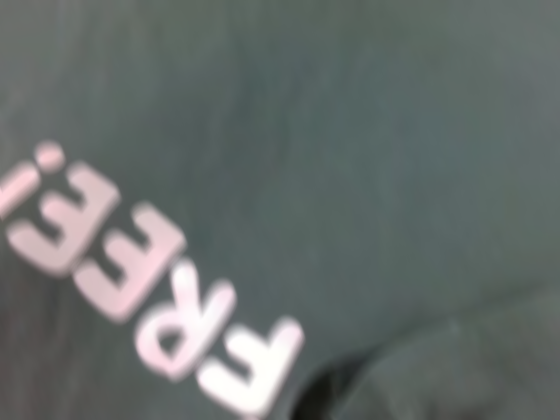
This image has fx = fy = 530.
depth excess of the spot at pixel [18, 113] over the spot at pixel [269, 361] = 0.05 meters
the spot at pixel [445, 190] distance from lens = 0.29 meters
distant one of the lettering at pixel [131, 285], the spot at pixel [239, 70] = The spot at pixel [239, 70]
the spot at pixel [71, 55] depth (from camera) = 0.32 meters
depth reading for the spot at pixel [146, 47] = 0.32 meters
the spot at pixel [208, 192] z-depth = 0.29 meters
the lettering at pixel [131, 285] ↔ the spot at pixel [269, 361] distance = 0.08 meters
